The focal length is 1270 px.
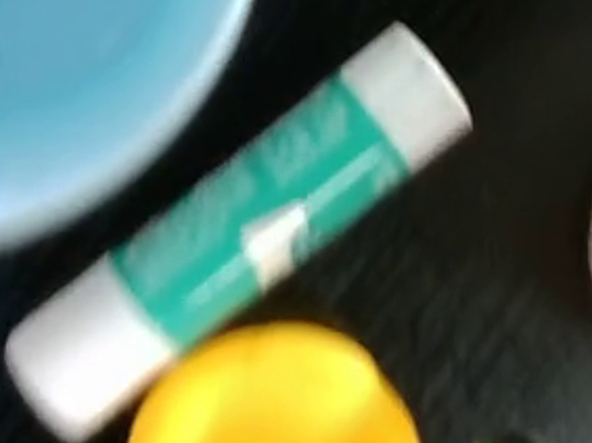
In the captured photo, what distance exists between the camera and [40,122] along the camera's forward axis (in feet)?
0.65

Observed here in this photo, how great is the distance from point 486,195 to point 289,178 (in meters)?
0.05

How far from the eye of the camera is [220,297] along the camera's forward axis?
0.680 feet

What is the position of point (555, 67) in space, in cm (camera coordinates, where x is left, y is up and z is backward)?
(-5.0, 3.0, -24.3)

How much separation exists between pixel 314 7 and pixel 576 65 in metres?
0.05

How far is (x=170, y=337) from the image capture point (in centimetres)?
20.7

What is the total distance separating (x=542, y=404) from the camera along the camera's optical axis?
0.810 ft

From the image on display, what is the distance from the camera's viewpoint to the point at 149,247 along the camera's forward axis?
209 millimetres

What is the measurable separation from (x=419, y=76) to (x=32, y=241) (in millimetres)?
77

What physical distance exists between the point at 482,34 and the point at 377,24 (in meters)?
0.02

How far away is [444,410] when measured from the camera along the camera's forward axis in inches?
9.68

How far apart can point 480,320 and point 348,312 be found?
26mm

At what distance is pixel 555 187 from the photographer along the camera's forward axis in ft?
0.80

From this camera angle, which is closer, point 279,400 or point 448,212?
point 279,400

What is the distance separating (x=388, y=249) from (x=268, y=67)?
41mm

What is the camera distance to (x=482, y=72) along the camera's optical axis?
24.1 cm

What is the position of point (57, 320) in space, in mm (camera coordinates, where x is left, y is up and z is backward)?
(38, -16, -208)

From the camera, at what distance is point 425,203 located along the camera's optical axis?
0.796 ft

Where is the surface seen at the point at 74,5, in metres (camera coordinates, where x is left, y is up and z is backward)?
(0.038, 0.037, -0.218)
